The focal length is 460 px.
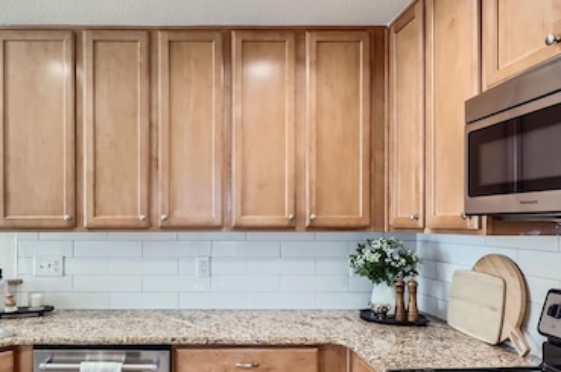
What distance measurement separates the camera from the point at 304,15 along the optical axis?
225 cm

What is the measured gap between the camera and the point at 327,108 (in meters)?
2.36

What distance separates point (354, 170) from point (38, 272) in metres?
1.81

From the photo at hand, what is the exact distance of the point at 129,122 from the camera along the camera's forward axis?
220 cm

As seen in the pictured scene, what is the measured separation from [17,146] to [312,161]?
4.78 feet

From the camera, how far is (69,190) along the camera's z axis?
211 cm

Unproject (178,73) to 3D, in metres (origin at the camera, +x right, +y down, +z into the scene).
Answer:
(-0.52, -0.56, 2.26)

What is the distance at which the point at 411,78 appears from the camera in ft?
7.16

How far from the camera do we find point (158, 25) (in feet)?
7.33

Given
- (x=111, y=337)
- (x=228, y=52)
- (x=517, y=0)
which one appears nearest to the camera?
(x=517, y=0)

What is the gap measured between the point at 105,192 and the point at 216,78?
0.79 meters

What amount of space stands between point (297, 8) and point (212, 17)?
40 cm

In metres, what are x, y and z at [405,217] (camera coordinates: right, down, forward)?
(0.54, 0.15, 2.17)

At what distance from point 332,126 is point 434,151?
0.56m

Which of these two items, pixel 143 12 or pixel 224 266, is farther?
pixel 224 266

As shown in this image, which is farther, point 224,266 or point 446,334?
point 224,266

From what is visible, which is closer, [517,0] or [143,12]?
[517,0]

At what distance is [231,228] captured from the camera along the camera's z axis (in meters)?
2.26

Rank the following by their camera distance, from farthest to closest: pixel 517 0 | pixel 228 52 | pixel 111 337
pixel 228 52
pixel 111 337
pixel 517 0

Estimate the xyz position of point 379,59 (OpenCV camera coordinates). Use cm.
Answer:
(47, -62, 243)

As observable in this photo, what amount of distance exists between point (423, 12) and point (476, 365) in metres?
1.41

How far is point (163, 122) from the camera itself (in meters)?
2.22

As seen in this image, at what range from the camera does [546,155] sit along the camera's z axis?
1294mm
